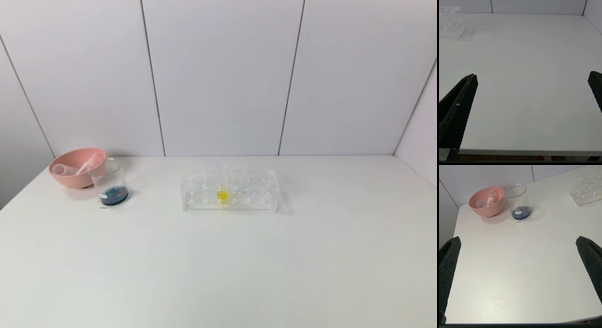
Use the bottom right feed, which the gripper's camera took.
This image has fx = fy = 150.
- At what distance from the camera does the pink bowl at pixel 488,210 appear?
- 532 mm
- Is the container at pixel 518,201 less than 1000 mm away from where the picture was taken?
- yes
- Which is nearer in depth, the point at 551,282 or the point at 478,248?
- the point at 551,282
- How far is the container at pixel 518,201 from the pink bowl at pixel 488,210?
- 115 mm
- What distance separates the point at 516,264 from the camera?
- 435 mm
- Estimate the true distance between the point at 478,248 and the point at 537,284.
- 245 mm
- Is it more than 200 mm from the camera to the point at 537,284?
- yes
